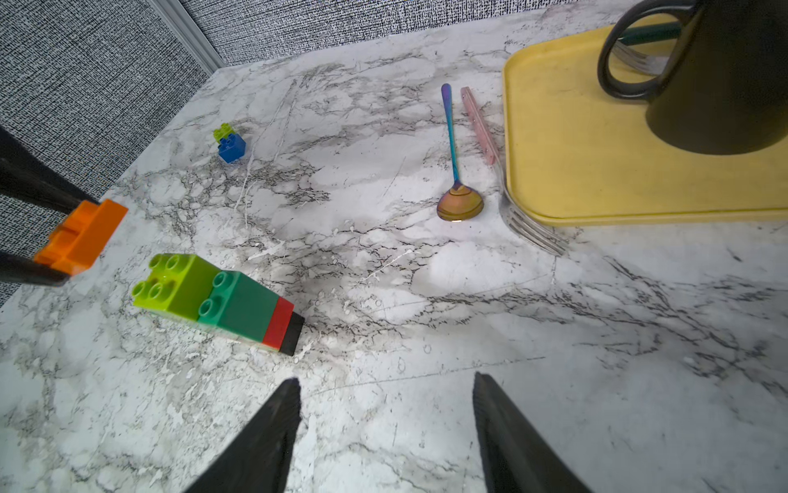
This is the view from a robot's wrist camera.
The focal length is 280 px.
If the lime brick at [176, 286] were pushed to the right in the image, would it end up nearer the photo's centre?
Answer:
yes
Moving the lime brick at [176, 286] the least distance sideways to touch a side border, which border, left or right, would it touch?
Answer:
left
